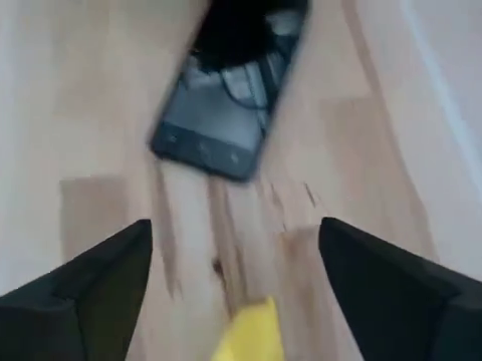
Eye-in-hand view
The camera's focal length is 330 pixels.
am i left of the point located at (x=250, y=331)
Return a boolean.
True
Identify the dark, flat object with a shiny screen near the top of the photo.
It looks like a smartphone.
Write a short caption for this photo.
Gripper above a wooden surface
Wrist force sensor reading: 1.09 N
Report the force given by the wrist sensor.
The wrist force sensor reads 1.09 N.
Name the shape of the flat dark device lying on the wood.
Rectangle with rounded corners
